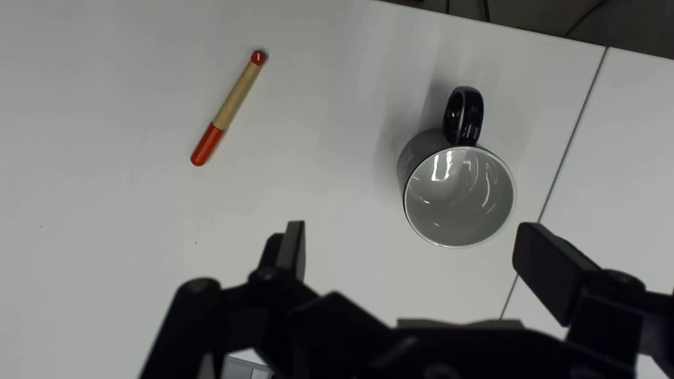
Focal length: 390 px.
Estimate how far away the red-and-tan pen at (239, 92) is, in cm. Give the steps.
Physical size ~ 13.6 cm
Opposite edges: (195, 165), (264, 51)
Size in the image = sqrt((264 - 195)**2 + (165 - 51)**2) = 133 px
Distance from the camera = focal length * physical size / size in the image = 390 * 13.6 / 133 = 39.9 cm
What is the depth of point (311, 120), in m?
0.391
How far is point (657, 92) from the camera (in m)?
0.353
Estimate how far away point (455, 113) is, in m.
0.330
